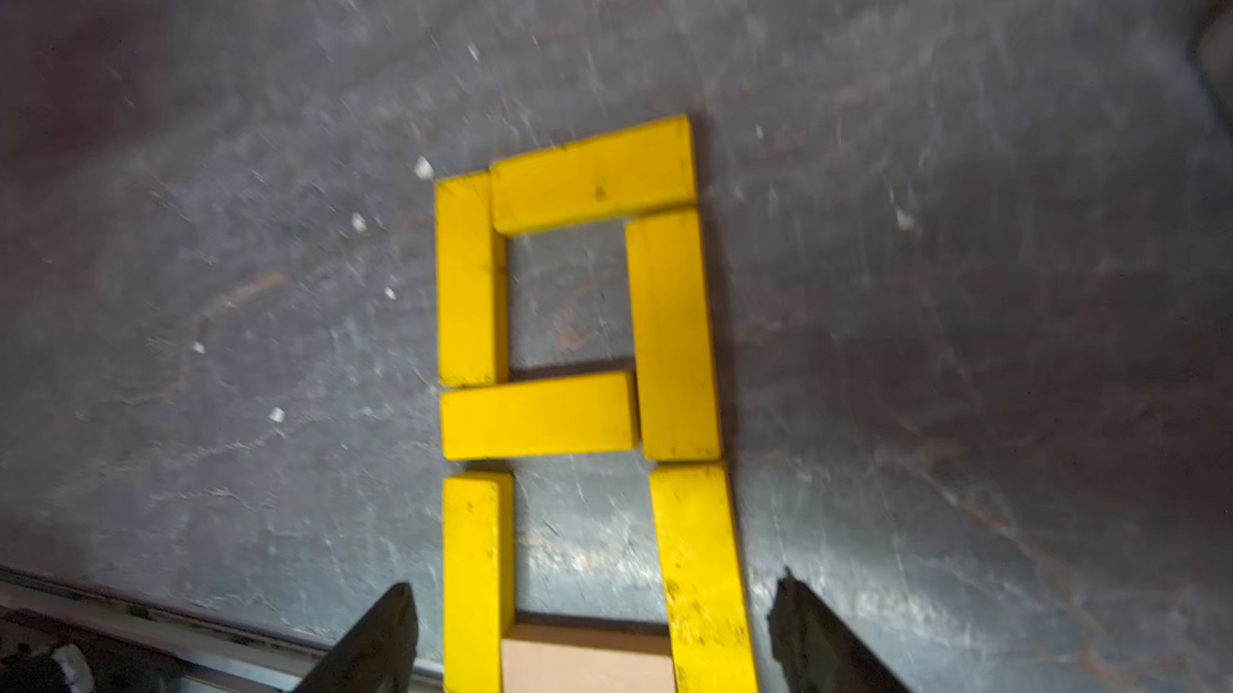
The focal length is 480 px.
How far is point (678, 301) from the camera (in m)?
0.19
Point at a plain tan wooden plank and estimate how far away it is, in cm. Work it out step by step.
Position in the image: (587, 672)
Edges: (503, 667), (675, 681)
Span in pixels = √((675 − 503)² + (681 − 667)²) = 173 px
Actual span ≈ 7.3 cm
Depth = focal length × actual span ÷ span in pixels = 480 × 7.3 ÷ 173 = 20.3 cm
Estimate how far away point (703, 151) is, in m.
0.20
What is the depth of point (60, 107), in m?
0.38
